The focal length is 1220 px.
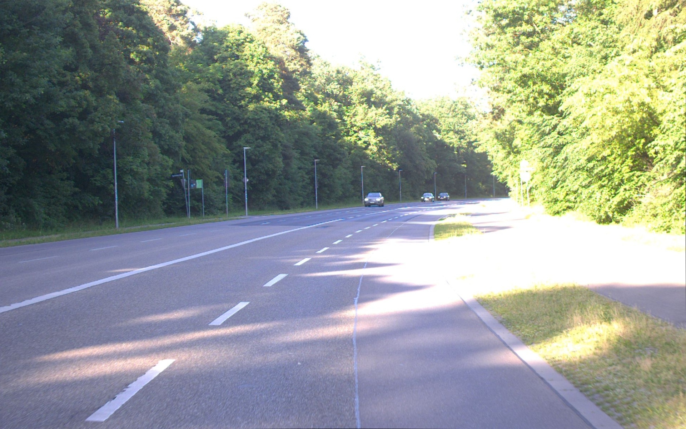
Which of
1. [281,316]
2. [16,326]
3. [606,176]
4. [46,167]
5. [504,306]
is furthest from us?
[46,167]

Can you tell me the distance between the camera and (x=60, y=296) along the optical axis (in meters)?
17.9

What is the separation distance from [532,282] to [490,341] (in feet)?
23.4

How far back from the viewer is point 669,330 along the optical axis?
13.2 meters

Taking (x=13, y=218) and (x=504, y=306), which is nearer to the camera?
(x=504, y=306)

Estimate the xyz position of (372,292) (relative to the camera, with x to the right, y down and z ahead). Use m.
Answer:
(0.49, 1.26, 18.89)

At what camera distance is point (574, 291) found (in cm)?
1799

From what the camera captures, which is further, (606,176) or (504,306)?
(606,176)

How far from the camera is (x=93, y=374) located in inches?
405

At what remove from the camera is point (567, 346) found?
12259mm

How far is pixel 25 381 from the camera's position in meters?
9.88

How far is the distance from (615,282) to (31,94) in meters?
24.7

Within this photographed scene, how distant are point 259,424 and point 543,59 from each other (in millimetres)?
48649

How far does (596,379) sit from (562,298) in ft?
22.3

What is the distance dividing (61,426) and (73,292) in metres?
10.6

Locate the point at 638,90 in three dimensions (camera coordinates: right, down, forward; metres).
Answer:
(9.58, -3.81, 39.37)

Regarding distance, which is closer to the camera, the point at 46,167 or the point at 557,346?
the point at 557,346

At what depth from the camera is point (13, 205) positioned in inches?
2113

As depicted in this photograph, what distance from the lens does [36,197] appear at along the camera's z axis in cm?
5425

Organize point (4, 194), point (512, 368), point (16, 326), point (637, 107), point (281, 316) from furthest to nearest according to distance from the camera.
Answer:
point (4, 194) > point (637, 107) > point (281, 316) > point (16, 326) > point (512, 368)

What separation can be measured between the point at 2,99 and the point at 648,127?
21952mm

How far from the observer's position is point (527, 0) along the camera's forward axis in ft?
180

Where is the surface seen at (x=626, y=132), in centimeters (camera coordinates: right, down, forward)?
(1053, -285, 4504)
